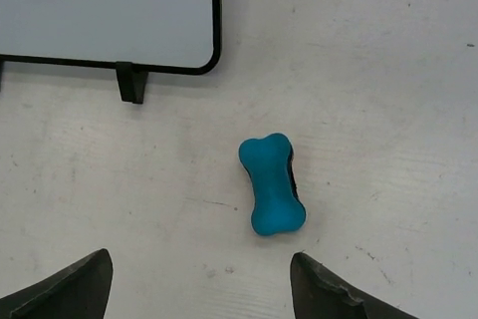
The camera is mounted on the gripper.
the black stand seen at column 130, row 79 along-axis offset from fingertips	7.5 inches
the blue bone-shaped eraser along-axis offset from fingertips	5.1 inches
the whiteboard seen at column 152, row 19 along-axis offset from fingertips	7.9 inches
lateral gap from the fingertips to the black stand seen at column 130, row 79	left 2.4 inches
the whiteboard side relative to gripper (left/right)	left
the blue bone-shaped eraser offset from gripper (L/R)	right 1.6 inches
